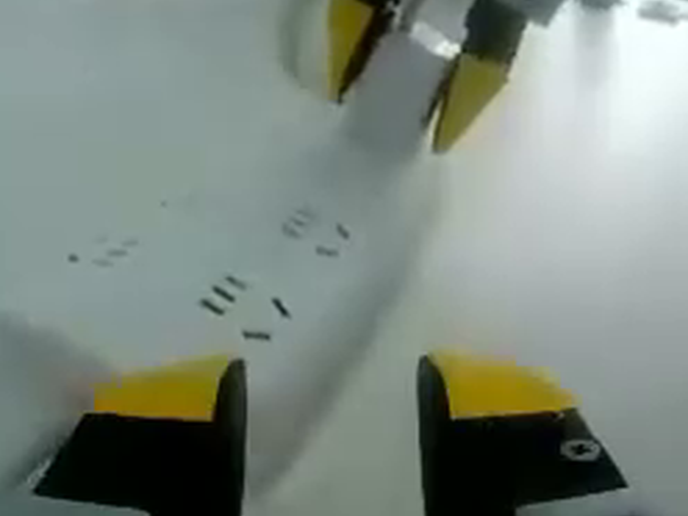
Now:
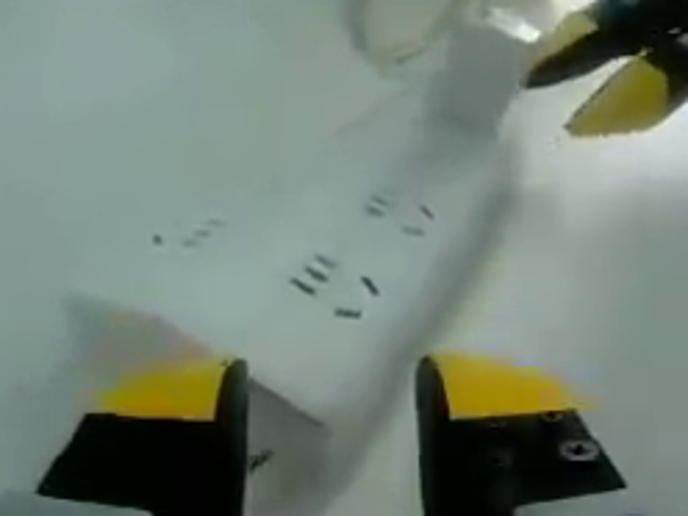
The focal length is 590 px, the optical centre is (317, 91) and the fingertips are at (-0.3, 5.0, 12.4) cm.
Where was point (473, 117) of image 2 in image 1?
[393, 135]
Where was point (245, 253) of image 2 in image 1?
[158, 273]
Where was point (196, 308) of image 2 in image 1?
[105, 327]
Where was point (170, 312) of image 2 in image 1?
[77, 331]
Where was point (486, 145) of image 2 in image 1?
[408, 164]
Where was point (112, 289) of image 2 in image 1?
[33, 307]
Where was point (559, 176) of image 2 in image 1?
[486, 195]
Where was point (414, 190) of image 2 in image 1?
[331, 209]
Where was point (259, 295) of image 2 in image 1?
[168, 315]
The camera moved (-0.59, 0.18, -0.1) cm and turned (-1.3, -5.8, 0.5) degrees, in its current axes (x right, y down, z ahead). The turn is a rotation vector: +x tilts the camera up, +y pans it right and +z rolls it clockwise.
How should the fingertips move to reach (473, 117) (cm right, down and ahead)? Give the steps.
Match in image 1: (393, 135)
Lens distortion: too large to triangulate
Depth by eye ≈ 26.2 cm
Right of the camera ≈ 7.1 cm
Down from the camera ≈ 1.2 cm
From the fingertips = (right, down, depth) − fingertips = (7.1, 1.2, 26.2) − (-0.3, 5.0, 12.4) = (7.4, -3.8, 13.8) cm
Would the fingertips close on that exact spot? no
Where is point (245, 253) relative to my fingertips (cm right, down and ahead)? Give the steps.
Match in image 1: (158, 273)
Lens distortion: too large to triangulate
Depth by eye ≈ 16.6 cm
Right of the camera ≈ -2.1 cm
Down from the camera ≈ 4.7 cm
From the fingertips = (right, down, depth) − fingertips = (-2.1, 4.7, 16.6) − (-0.3, 5.0, 12.4) = (-1.8, -0.3, 4.2) cm
Would the fingertips close on that exact spot? no
